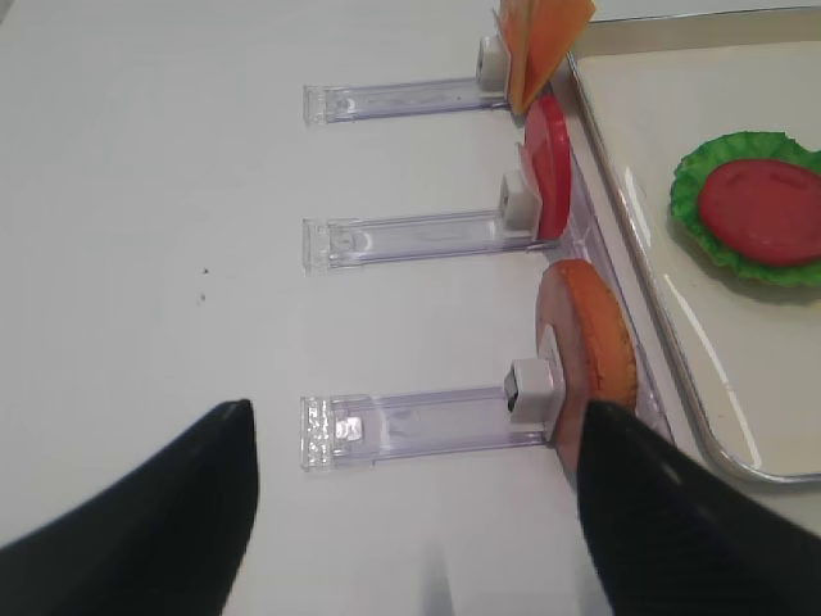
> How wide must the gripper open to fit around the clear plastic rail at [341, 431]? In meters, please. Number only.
0.033
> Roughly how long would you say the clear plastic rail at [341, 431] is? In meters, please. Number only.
0.109
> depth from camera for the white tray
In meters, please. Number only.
0.350
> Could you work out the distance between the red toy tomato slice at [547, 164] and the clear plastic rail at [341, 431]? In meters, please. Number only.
0.184
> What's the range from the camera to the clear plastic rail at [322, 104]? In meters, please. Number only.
0.486
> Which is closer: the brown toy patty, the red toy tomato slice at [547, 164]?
brown toy patty
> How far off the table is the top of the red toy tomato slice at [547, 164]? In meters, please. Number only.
0.082
